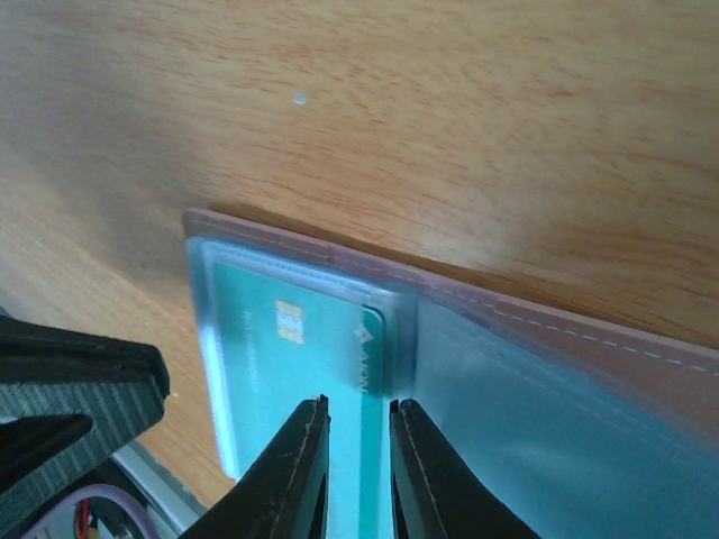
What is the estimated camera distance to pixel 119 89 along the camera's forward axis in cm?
14.8

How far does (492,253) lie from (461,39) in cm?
3.9

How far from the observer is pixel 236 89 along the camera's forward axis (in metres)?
0.11

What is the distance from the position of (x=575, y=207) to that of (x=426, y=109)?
3.2cm

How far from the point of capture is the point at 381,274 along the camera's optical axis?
3.99 inches

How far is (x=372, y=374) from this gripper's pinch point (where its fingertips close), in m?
0.01

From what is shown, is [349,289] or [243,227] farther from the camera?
[243,227]

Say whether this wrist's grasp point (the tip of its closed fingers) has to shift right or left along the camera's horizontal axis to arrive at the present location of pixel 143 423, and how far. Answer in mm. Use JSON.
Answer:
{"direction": "left", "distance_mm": 54}

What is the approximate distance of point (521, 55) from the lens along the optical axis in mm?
71

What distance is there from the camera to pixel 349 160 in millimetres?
98

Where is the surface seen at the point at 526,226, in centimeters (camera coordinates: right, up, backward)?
(3.0, 0.7, -7.9)

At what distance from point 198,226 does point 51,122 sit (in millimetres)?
106

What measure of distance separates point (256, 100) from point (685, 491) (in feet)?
0.39

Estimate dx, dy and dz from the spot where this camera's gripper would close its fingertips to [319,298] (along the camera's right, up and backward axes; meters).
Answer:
(-0.009, 0.026, -0.007)

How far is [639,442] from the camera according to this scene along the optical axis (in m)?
0.08

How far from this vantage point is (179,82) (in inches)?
5.00

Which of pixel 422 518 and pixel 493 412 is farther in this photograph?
pixel 493 412

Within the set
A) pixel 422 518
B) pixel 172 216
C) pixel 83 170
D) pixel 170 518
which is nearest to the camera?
pixel 422 518

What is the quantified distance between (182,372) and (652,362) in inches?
6.72

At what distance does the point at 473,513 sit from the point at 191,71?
0.408 ft

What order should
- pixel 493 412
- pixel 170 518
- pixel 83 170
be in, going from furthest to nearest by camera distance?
pixel 170 518
pixel 83 170
pixel 493 412

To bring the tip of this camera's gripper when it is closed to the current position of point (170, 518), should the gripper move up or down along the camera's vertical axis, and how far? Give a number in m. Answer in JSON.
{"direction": "down", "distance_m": 0.113}

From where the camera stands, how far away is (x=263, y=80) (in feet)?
0.35

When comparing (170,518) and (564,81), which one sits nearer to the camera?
(564,81)

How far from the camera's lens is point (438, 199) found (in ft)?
0.29

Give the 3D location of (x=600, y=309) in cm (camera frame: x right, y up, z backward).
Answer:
(4.2, -0.7, -7.6)

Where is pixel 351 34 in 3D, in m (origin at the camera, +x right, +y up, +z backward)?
(-0.001, 0.047, -0.088)
